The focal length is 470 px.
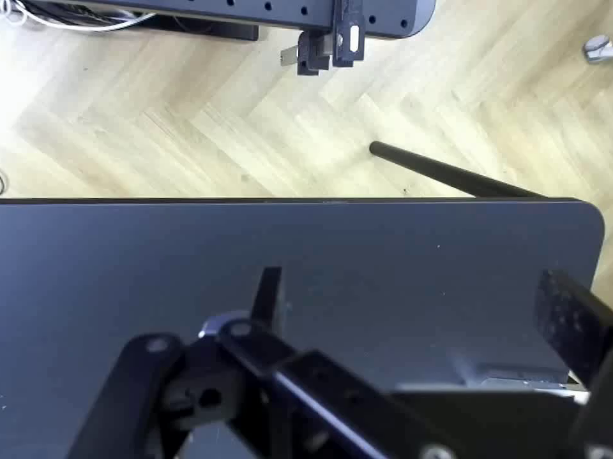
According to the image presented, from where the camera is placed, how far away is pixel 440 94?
139.6 centimetres

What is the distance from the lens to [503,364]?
0.662 metres

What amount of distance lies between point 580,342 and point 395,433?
3.40 inches

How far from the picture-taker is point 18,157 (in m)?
1.160

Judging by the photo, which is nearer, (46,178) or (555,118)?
(46,178)

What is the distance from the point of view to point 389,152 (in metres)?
1.252

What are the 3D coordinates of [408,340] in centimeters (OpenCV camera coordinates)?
(13.4, 14.5, 60.5)

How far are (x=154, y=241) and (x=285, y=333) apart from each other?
183mm

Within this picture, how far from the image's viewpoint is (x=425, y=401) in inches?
3.60

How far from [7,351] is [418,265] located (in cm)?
45.3

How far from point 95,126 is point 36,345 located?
82.6 cm

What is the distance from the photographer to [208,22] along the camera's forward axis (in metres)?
1.162

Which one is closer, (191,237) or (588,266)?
(191,237)

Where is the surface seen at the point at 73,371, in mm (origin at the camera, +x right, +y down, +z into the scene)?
(-243, 149, 499)

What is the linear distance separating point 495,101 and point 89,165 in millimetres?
1188

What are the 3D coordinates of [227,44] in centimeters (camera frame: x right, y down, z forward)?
(-20.0, -46.8, 119.6)

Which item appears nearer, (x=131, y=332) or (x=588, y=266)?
(x=131, y=332)

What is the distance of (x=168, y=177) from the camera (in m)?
1.255

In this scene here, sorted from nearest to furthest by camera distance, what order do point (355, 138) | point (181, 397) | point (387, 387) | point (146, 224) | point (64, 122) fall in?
point (181, 397) → point (146, 224) → point (387, 387) → point (64, 122) → point (355, 138)

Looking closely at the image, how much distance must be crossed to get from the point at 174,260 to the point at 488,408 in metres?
0.439

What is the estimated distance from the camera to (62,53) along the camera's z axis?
3.663 feet

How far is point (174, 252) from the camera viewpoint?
491 mm

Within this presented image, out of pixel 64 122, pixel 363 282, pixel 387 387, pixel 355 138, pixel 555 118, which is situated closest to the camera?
pixel 363 282
